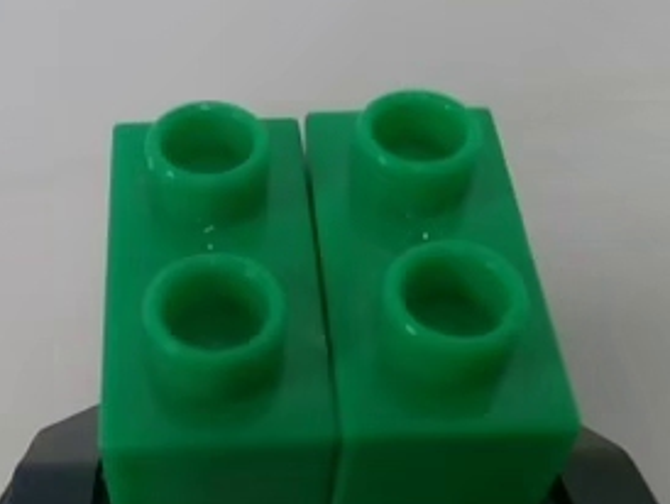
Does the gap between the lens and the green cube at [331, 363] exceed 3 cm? Yes
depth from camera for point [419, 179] Looks like 7.7 cm.
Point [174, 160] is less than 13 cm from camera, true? Yes
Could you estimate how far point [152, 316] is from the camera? About 6.6 cm from the camera.
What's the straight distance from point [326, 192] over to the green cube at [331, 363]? They're about 1.7 cm apart.
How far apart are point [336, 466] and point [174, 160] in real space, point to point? They're about 2.9 cm apart.
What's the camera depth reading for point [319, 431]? Roughly 6.6 cm from the viewpoint.
